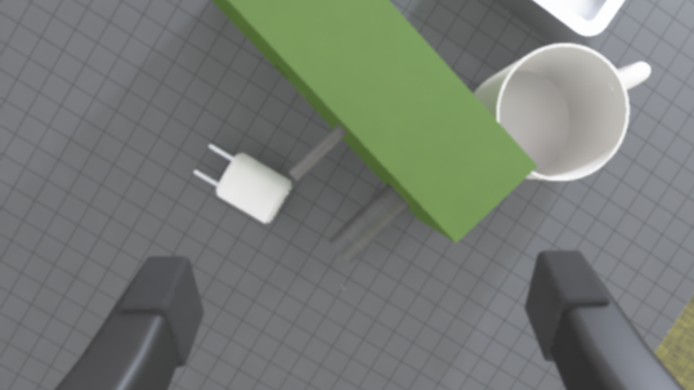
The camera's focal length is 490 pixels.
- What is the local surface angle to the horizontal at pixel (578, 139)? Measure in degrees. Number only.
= 90
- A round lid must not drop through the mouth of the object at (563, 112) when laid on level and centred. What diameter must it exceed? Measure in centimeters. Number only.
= 6.9
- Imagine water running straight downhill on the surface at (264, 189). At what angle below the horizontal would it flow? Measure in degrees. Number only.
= 1
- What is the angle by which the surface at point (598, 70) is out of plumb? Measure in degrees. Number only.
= 0
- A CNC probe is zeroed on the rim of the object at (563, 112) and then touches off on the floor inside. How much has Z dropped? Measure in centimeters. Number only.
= 6.3
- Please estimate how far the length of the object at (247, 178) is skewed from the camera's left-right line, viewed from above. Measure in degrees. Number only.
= 31
